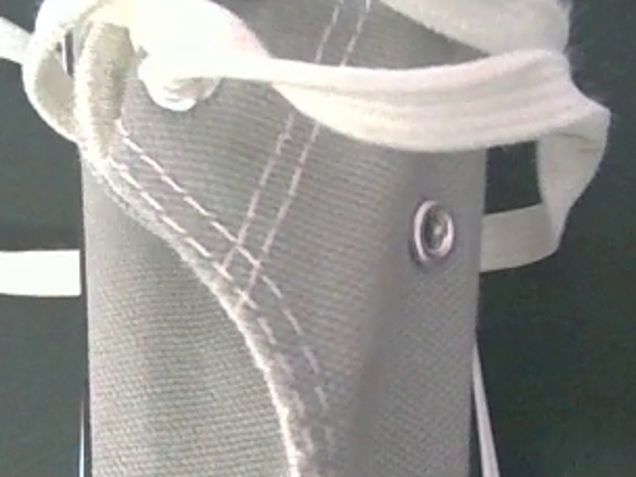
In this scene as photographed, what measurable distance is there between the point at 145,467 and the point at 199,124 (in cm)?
3.8

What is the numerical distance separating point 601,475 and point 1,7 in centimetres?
16.9

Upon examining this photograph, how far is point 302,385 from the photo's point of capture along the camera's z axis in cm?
8.1

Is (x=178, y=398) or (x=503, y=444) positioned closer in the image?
(x=178, y=398)

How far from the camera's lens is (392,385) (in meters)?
0.090

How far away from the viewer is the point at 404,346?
0.091 m

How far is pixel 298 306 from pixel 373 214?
13 millimetres

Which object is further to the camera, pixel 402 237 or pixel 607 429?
pixel 607 429

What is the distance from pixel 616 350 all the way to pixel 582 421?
14mm

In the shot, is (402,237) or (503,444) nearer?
(402,237)

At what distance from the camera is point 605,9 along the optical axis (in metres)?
0.157

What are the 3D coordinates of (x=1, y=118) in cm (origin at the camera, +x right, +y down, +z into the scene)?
(-7.4, -2.8, 19.4)

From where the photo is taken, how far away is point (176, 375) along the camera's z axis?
3.47 inches

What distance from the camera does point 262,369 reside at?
0.080 m

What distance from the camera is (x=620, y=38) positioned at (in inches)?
6.12

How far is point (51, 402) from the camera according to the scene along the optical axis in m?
0.176

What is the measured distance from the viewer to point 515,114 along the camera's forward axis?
9.2cm

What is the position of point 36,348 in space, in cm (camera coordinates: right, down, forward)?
(-6.3, 2.5, 17.9)

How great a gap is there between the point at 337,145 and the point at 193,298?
22 mm

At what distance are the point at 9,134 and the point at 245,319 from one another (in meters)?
0.133

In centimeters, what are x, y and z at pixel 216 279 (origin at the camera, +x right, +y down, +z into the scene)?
(-1.0, 0.4, 8.0)
